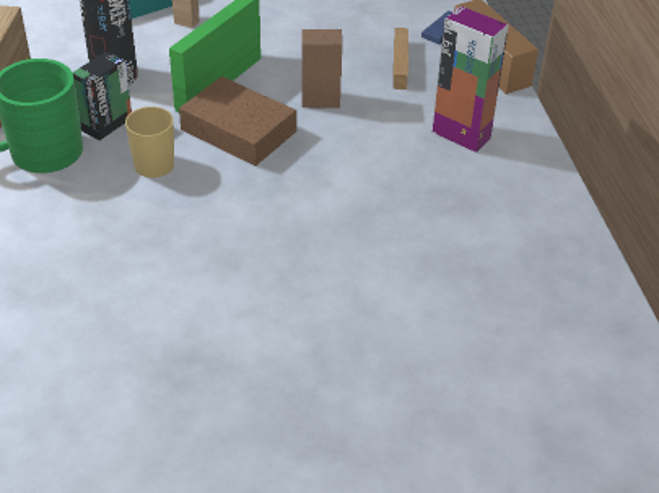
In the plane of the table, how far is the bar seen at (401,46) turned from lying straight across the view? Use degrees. 87
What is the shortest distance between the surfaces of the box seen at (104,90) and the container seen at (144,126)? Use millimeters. 49
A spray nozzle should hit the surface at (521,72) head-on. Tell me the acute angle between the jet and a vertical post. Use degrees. 90
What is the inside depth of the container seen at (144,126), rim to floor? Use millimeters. 56
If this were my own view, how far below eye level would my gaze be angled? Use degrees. 44
